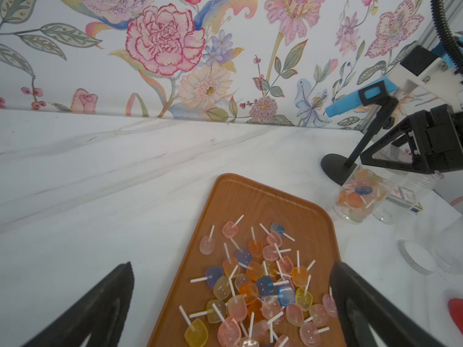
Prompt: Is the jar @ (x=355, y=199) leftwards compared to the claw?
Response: nope

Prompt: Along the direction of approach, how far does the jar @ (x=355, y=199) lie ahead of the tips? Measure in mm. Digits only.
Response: 213

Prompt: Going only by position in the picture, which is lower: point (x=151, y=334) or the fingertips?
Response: point (x=151, y=334)

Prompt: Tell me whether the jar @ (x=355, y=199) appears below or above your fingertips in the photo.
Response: above

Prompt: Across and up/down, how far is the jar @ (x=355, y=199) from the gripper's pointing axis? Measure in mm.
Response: right: 203 / down: 122

